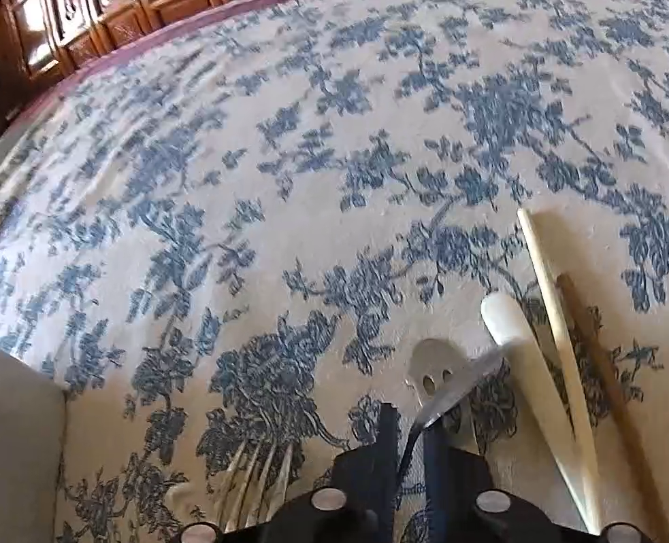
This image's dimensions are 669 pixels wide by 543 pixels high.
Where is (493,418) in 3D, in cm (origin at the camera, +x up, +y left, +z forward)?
(-4.7, -5.1, 12.2)

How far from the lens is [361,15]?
0.349m

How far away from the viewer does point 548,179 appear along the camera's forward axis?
17.3 cm

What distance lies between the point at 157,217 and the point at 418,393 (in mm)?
185

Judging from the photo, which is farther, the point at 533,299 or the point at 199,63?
the point at 199,63

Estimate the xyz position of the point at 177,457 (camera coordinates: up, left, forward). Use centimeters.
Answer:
(-7.1, 6.5, 14.8)

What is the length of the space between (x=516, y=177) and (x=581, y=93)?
0.320ft

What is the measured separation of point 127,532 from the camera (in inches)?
5.29

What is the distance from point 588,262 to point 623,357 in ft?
0.140

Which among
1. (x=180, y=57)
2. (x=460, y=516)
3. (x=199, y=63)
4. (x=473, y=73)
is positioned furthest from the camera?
(x=180, y=57)

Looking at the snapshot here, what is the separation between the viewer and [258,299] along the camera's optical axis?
0.179 m

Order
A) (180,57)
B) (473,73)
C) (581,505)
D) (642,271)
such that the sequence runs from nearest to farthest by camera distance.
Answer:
1. (581,505)
2. (642,271)
3. (473,73)
4. (180,57)

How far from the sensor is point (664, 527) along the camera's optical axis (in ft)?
0.270

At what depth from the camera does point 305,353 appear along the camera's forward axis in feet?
0.516

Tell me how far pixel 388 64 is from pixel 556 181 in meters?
0.160

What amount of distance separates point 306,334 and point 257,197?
0.294ft

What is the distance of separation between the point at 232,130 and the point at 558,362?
243mm

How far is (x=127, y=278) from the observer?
0.217 m

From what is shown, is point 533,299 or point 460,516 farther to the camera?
point 533,299

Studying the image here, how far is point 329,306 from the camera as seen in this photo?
0.547 feet

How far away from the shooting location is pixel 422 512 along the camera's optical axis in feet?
0.371

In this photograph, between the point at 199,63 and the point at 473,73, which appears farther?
the point at 199,63

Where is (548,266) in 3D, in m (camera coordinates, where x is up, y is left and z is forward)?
(0.003, -0.083, 0.149)
